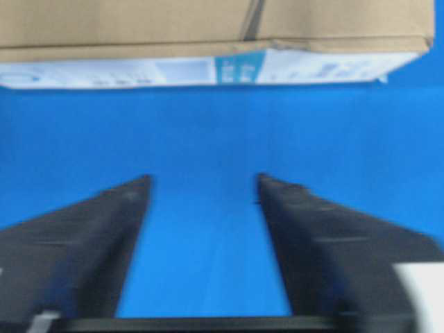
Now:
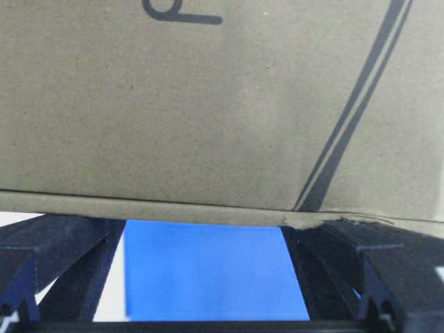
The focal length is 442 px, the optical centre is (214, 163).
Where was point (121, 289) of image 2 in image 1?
out of view
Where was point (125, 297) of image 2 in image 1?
out of view
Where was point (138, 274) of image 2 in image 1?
out of view
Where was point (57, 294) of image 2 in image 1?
on the gripper
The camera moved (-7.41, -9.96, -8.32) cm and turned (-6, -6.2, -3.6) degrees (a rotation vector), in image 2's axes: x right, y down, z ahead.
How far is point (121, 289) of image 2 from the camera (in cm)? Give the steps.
In image 1: out of view, so can't triangulate
Depth ≈ 38.0 cm
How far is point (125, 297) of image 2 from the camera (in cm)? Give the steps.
In image 1: out of view, so can't triangulate
Depth ≈ 38.1 cm
